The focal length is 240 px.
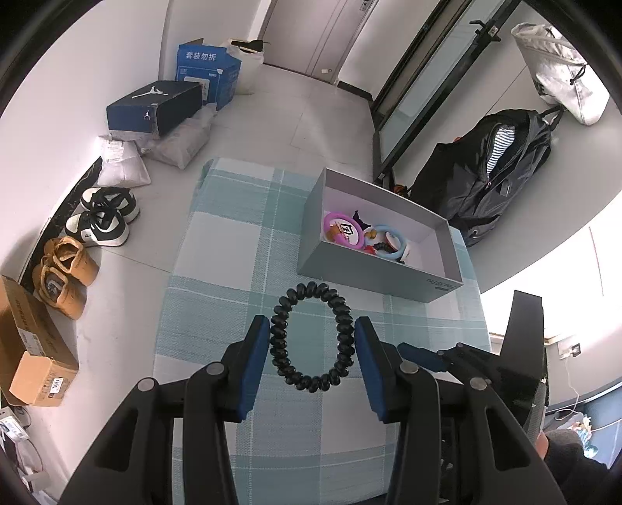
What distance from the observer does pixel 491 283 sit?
18.30 inches

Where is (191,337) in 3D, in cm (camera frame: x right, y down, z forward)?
(-9.8, 5.9, 17.4)

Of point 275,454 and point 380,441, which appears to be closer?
point 275,454

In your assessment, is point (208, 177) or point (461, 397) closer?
point (461, 397)

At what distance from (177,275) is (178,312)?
1.36 inches

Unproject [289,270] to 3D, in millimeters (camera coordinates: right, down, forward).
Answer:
(-21, 6, 237)

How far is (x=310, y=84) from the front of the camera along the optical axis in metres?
1.642

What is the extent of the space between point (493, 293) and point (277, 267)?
1.853 ft

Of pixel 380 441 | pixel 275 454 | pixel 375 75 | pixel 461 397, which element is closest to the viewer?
pixel 461 397

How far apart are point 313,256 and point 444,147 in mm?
626

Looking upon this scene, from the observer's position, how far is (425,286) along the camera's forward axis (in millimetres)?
241

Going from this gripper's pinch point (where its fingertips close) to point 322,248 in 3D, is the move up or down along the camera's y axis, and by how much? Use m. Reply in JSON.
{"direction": "up", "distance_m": 0.048}

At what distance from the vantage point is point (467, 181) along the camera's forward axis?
0.432 meters

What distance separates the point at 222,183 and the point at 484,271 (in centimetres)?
60.8

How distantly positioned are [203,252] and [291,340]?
0.382ft

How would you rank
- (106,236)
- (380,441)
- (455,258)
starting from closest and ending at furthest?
(380,441) < (455,258) < (106,236)

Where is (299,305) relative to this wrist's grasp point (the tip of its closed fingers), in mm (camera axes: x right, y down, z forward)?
(-10, 4, 93)

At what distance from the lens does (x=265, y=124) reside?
3.544ft

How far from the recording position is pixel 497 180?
0.385 meters

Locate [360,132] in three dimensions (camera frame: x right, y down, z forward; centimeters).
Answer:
(33.4, -88.9, 140.5)

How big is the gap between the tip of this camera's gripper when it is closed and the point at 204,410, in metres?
0.082

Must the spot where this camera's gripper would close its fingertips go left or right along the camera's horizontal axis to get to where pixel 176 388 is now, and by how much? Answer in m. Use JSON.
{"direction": "left", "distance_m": 0.048}

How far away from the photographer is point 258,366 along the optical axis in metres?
0.089

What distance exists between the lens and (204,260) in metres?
0.208

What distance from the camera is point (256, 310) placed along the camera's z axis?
20.6 cm

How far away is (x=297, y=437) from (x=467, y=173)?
56.4 centimetres

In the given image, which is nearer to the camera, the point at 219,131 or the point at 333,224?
the point at 333,224
